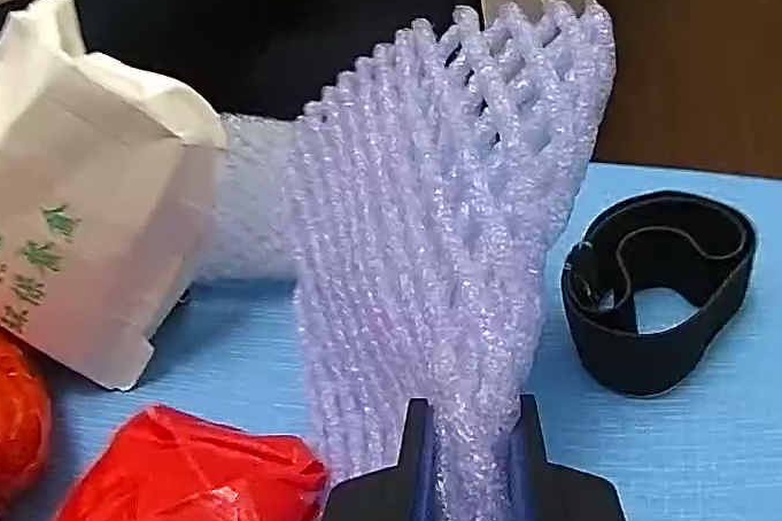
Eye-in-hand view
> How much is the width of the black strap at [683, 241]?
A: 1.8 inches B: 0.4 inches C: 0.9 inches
A
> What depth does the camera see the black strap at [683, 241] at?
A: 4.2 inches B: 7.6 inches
B
